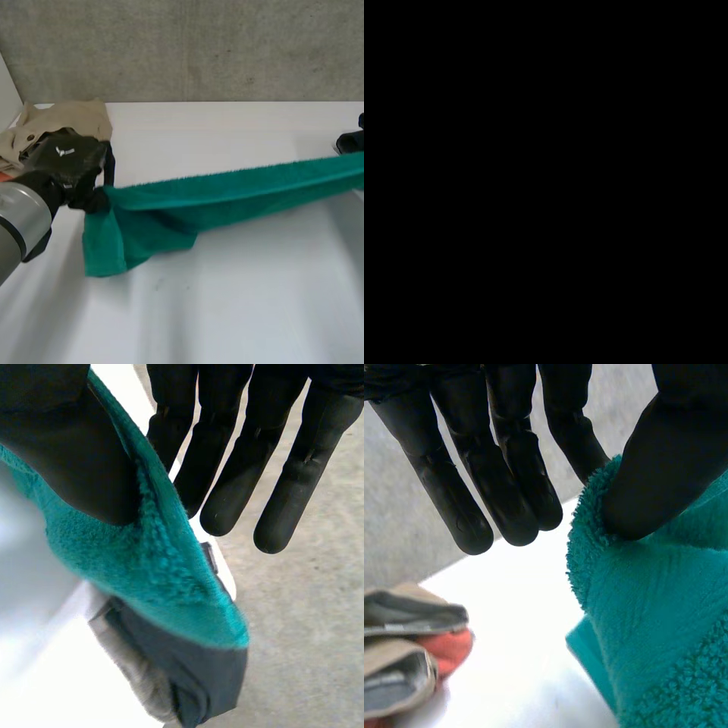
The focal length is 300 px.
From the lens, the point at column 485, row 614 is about 462 millimeters away.
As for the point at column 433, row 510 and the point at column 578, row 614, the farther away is the point at column 433, row 510.
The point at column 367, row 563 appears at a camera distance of 653 millimeters.
